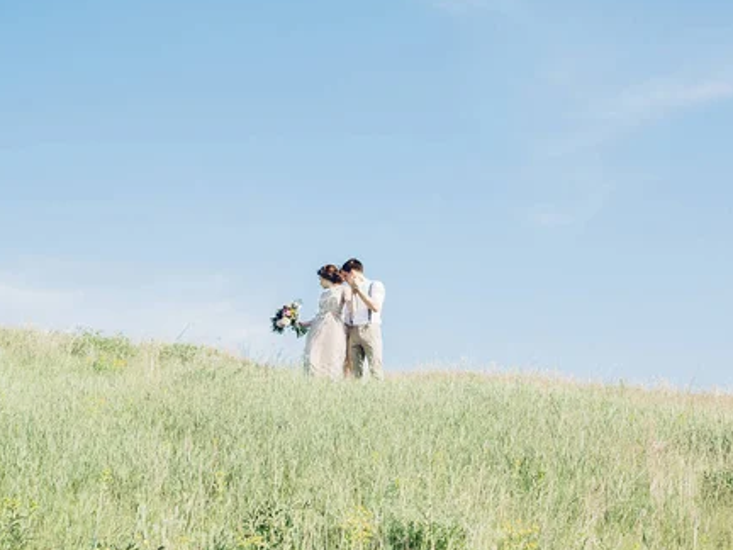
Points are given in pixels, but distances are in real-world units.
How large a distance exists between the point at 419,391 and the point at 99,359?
25.0 ft

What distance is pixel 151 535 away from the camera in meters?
4.72

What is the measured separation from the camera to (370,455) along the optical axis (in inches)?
274

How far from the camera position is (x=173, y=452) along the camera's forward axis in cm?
721

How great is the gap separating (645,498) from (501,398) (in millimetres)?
4312

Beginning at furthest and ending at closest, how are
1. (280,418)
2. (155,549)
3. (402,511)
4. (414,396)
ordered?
1. (414,396)
2. (280,418)
3. (402,511)
4. (155,549)

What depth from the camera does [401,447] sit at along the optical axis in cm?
729

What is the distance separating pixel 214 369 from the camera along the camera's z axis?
12.7m

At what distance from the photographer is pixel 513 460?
7243 millimetres

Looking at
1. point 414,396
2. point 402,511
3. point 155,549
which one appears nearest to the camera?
point 155,549

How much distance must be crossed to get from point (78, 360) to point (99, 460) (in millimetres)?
9364

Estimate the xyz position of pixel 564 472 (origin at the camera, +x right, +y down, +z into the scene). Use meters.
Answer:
(1.72, 1.72, 7.06)

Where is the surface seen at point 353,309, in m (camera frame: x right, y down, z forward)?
(-0.24, 0.66, 15.02)

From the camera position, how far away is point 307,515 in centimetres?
489

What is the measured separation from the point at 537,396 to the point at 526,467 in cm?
453

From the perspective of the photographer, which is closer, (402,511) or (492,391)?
(402,511)

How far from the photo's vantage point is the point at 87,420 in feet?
26.3

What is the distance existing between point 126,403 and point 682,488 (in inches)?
238

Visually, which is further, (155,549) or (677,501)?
(677,501)

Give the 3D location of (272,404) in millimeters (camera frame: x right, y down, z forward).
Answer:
(-1061, 1462, 8998)

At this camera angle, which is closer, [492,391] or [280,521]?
[280,521]

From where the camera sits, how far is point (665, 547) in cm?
559

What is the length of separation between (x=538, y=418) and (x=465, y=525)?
14.6 feet
